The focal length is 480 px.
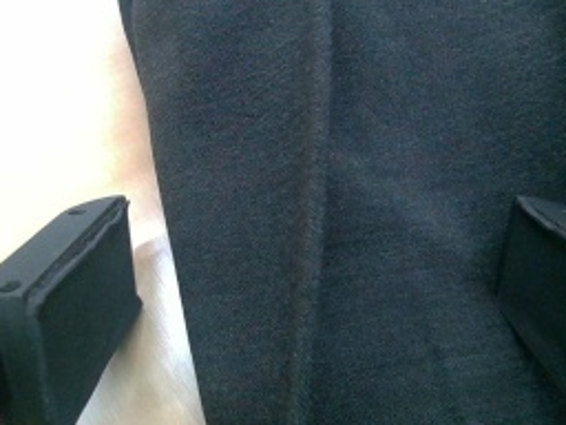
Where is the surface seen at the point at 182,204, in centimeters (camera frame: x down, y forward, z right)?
(-0.2, 12.4, -2.6)

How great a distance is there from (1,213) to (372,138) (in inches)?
4.28

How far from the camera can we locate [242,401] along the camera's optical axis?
0.100 m

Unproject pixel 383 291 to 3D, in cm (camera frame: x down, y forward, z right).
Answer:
(1.9, 11.6, 2.4)

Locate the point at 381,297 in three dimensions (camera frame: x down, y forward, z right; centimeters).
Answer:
(2.1, 11.5, 2.4)

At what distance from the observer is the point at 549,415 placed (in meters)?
0.099

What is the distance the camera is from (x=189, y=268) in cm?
11.8

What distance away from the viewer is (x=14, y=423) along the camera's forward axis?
0.075m

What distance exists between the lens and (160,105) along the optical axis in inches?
5.23

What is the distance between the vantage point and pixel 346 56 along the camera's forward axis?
0.142 m

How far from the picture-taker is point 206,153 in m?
0.128

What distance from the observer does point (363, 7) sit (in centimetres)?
14.6

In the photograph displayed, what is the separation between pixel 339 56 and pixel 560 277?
0.086 metres

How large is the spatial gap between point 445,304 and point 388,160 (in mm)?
43

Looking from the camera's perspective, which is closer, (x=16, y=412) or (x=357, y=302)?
(x=16, y=412)

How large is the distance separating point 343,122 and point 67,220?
0.257 feet

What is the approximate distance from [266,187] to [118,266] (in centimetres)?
4.1

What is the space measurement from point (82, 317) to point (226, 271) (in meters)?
0.039

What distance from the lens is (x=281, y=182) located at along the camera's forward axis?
12.0 centimetres

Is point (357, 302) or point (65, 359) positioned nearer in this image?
point (65, 359)

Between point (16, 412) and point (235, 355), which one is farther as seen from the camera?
point (235, 355)
